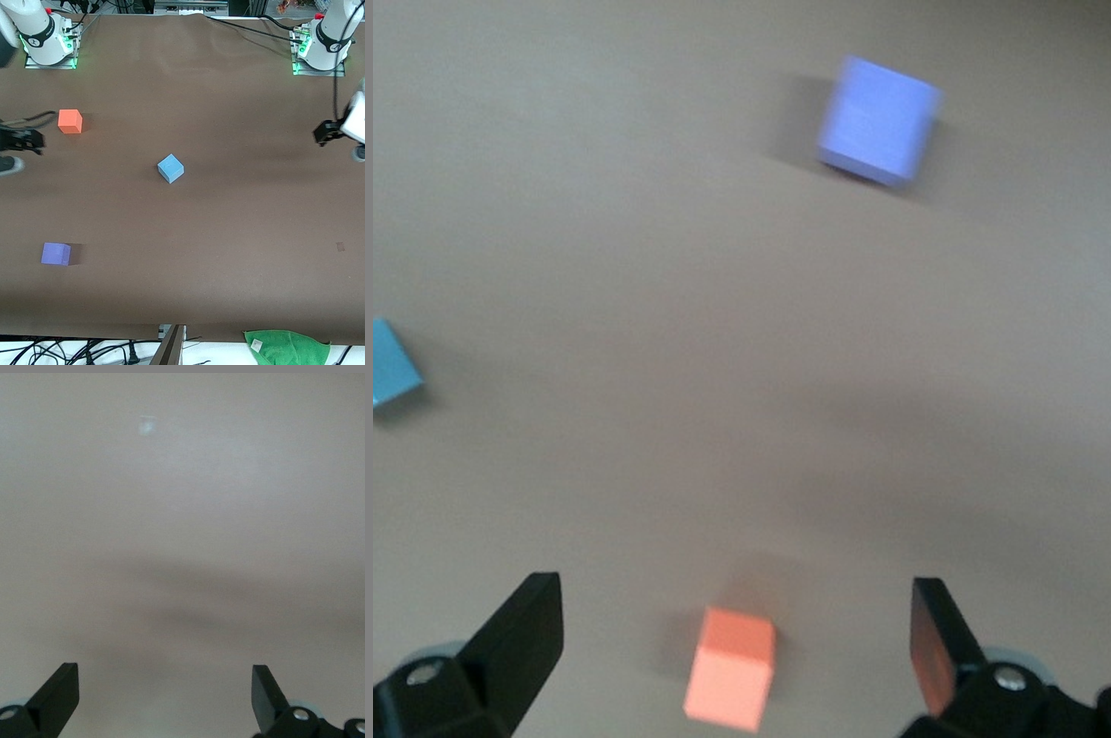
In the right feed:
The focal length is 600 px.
For alignment with the orange block at [731, 686], how should the TCP move across and up or down in its own frame? I need it in cm.
Left 2.7 cm; down 23.8 cm
How far in front of the tool tip does the orange block at [731, 686] sit along the gripper's pointing direction, ignoring sideways offset? I need it in cm.
30.1 cm
